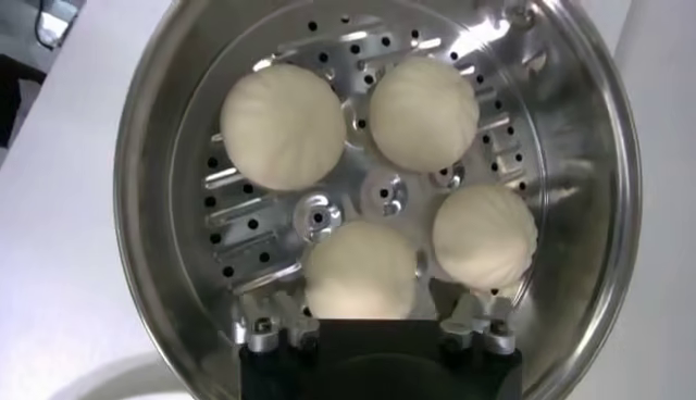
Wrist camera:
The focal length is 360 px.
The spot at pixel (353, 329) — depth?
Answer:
Approximately 0.158 m.
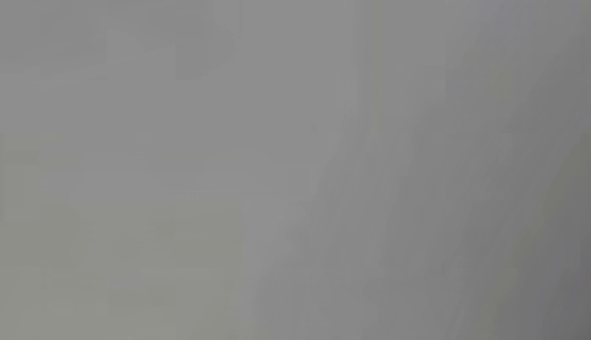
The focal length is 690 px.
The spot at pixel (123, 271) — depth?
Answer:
Approximately 0.622 m.
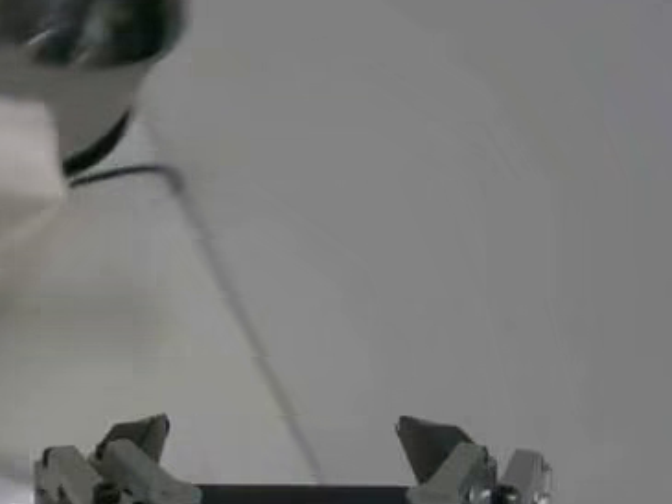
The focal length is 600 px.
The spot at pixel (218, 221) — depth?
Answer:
Approximately 0.543 m.
